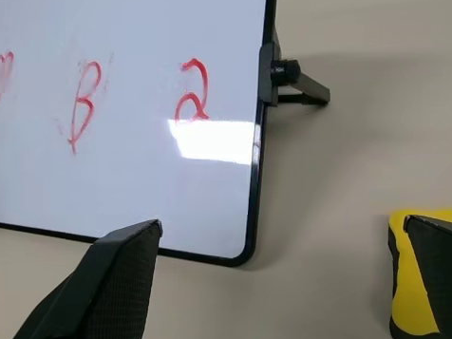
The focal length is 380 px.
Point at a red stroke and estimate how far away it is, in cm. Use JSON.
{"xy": [86, 99], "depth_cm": 25.2}
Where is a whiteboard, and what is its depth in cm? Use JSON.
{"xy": [116, 111], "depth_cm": 24.2}
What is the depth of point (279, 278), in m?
0.20
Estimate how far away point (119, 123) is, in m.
0.24
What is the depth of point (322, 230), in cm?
20.7
